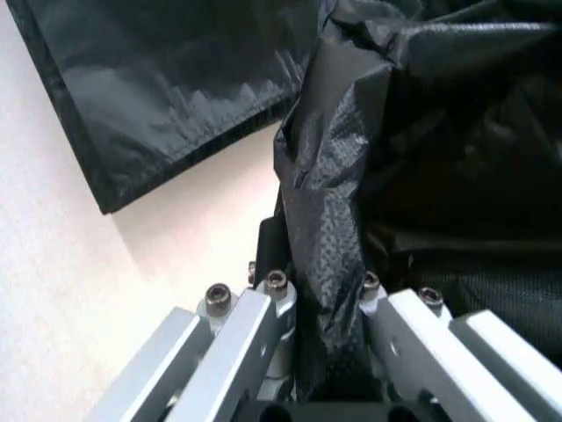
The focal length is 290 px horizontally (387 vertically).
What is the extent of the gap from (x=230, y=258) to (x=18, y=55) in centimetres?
24.9

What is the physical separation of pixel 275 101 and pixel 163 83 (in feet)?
0.390

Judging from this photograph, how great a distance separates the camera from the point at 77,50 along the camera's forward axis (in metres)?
0.224

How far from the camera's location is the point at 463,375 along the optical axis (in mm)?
56

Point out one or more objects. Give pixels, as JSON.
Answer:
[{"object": "bag", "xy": [421, 141]}]

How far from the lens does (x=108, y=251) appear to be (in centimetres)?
29.3

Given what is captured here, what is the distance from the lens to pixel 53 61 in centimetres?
21.9

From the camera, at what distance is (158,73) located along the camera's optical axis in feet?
0.846

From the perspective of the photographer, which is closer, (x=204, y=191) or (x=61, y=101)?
(x=61, y=101)

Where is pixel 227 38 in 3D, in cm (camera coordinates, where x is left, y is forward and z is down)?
(5.2, 28.6, -13.2)

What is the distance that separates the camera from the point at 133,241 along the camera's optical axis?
1.002 feet

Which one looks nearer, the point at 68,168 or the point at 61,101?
the point at 61,101

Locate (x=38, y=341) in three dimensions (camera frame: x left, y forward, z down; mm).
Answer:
(236, 274, 95)

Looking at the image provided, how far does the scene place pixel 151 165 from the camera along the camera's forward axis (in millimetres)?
251

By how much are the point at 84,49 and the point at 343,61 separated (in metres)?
0.219

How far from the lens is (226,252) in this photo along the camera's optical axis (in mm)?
364

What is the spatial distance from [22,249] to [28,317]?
0.169 ft

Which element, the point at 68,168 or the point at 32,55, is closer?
the point at 32,55
